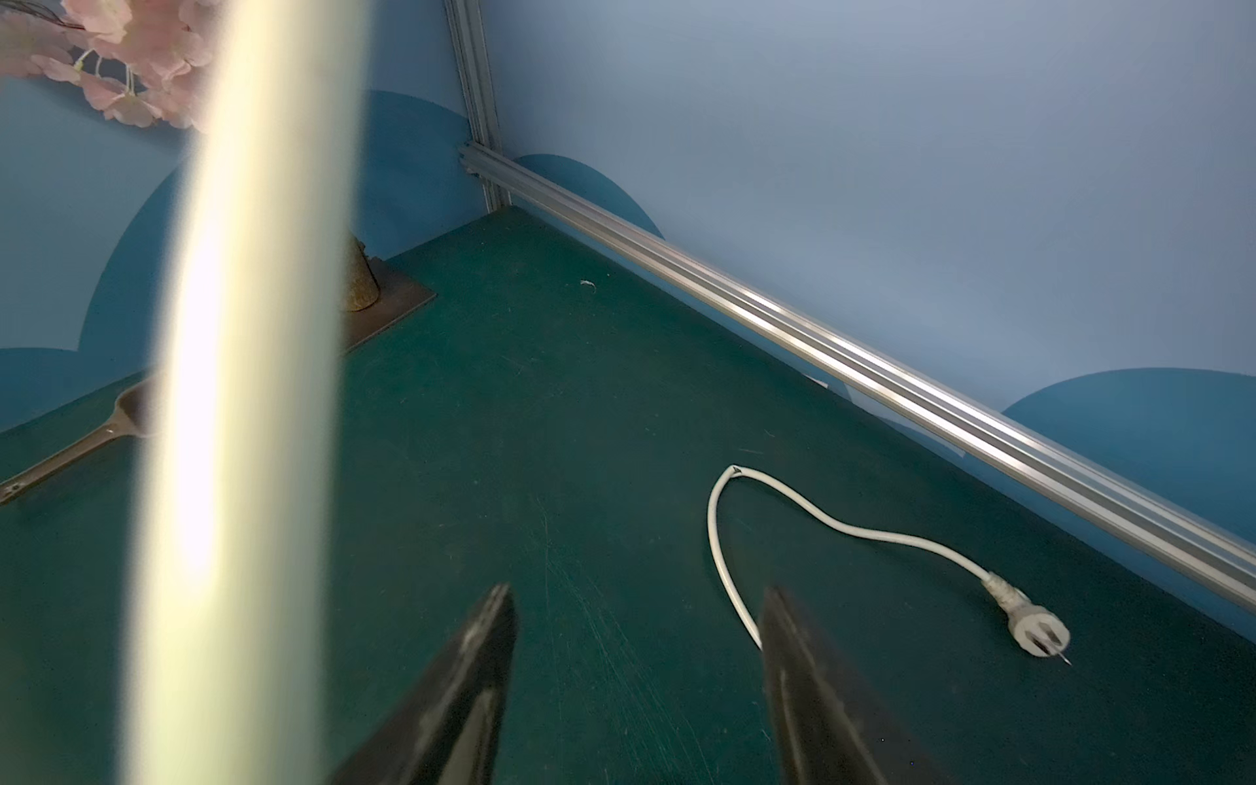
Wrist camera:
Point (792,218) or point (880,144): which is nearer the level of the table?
point (792,218)
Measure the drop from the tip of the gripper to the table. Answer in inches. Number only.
11.0
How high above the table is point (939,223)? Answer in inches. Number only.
8.0
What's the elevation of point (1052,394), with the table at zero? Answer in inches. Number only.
4.3
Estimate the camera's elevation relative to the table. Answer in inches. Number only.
15.1
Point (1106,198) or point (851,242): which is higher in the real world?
point (1106,198)
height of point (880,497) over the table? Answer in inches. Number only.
0.0
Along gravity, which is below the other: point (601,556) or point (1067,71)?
point (601,556)
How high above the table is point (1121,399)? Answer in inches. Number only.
5.1
